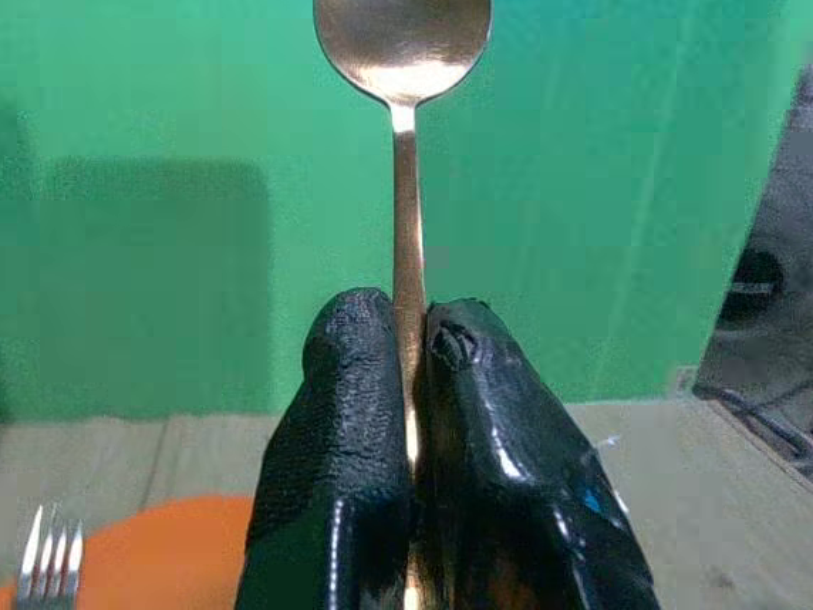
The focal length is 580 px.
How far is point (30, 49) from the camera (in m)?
0.30
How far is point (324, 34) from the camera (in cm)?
12.6
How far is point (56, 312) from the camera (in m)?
0.36
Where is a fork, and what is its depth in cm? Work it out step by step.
Location: (50, 563)
Opposite edges: (22, 555), (80, 565)
Apparent size = √((80 − 22)² + (565 − 555)²) = 59 px
True size ≈ 2.5 cm
Distance = focal length × true size ÷ apparent size = 580 × 2.5 ÷ 59 = 24.6 cm
